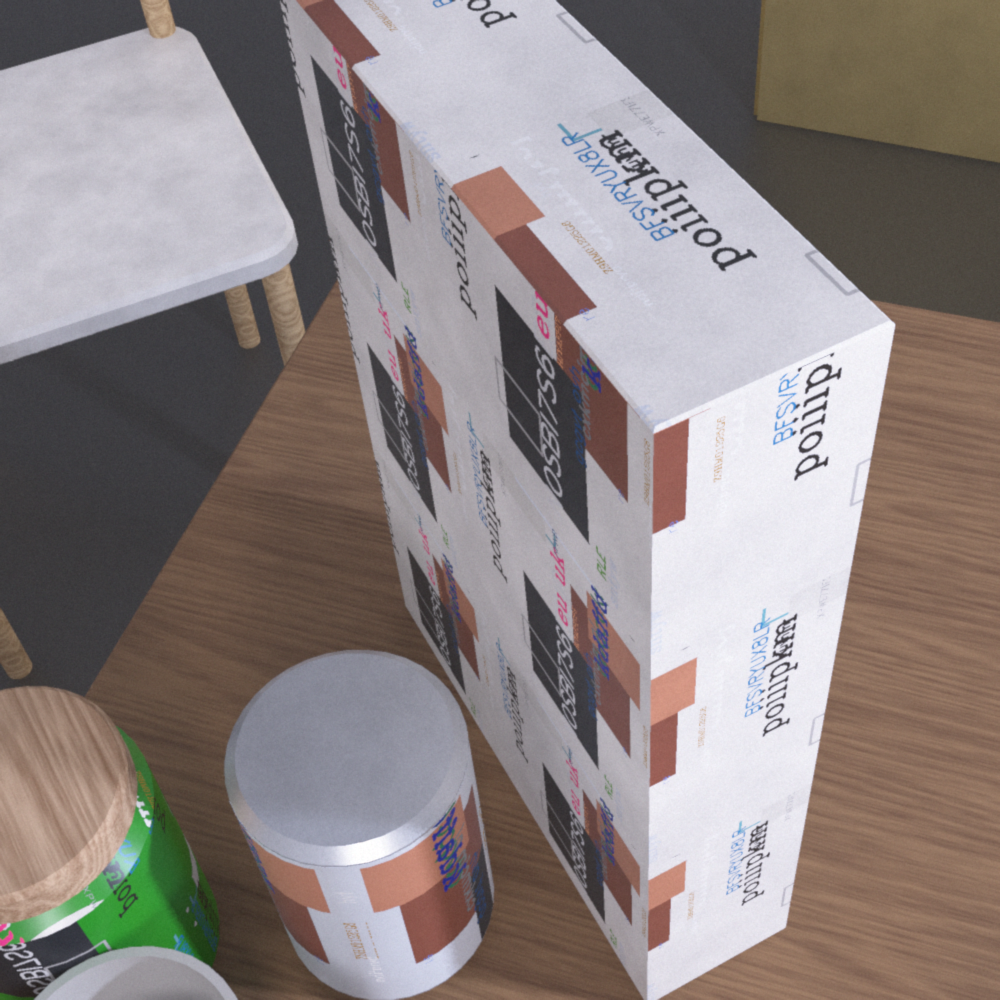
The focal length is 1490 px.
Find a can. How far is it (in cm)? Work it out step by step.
Position in the image: (365, 820)
Edges: (249, 845), (479, 806)
Span in pixels = √((479 − 249)² + (845 − 806)²) = 233 px
True span ≈ 7.2 cm
Distance from the camera = focal length × true span / span in pixels = 1490 × 7.2 / 233 = 46.0 cm
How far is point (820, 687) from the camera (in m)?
0.392
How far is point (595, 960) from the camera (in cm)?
51.0
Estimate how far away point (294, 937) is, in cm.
49.0
